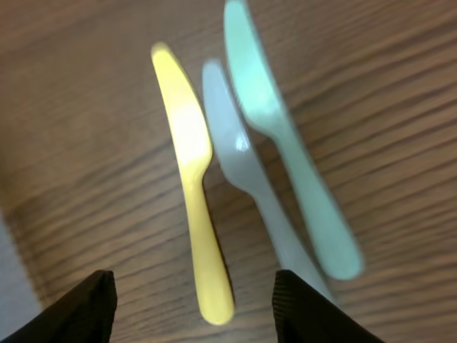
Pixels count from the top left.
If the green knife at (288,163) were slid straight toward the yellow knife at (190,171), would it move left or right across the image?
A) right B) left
B
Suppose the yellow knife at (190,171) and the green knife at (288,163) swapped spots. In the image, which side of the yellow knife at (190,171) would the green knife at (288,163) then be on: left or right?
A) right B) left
B
